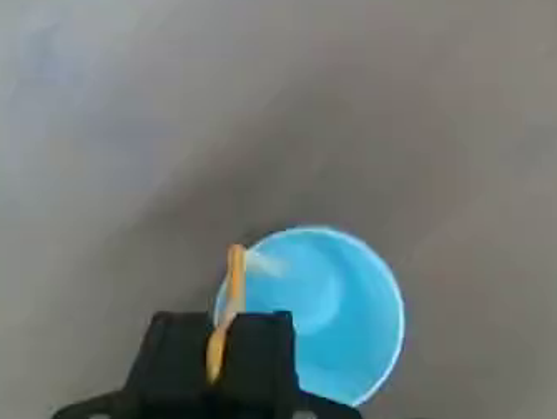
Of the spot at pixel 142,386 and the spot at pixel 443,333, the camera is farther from the spot at pixel 443,333.
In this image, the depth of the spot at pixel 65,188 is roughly 31.6 centimetres.
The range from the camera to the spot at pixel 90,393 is 34.2 centimetres.
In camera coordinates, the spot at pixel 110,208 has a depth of 32.2 centimetres.
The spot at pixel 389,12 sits 32.7 centimetres from the camera.
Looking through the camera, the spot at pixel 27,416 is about 33.8 centimetres away.
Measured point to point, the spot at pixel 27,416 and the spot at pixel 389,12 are 28.0 centimetres apart.
